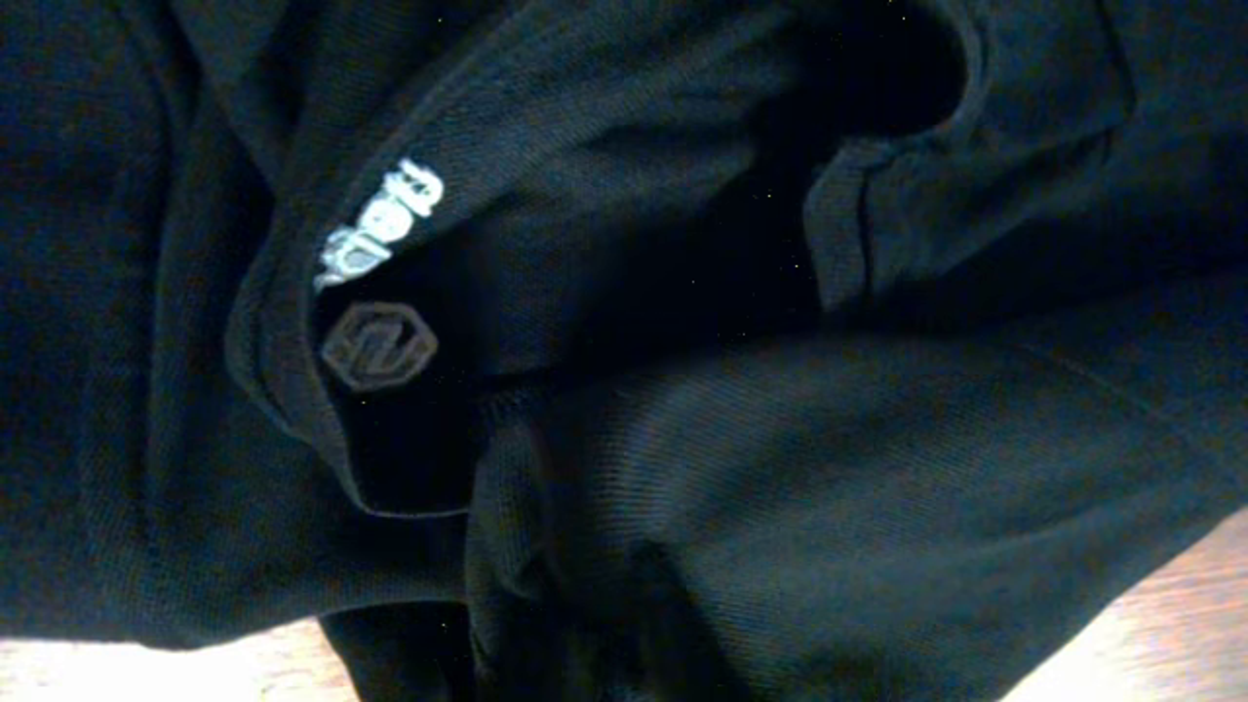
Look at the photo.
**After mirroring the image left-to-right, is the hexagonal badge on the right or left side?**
Right.

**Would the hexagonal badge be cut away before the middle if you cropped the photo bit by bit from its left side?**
Yes.

